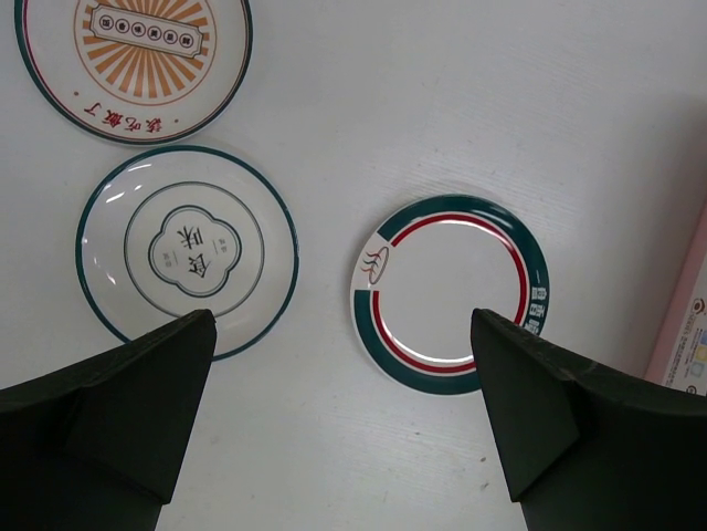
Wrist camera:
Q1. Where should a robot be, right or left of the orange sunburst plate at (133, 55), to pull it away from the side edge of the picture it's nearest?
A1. right

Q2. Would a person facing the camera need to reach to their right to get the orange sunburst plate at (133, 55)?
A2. yes

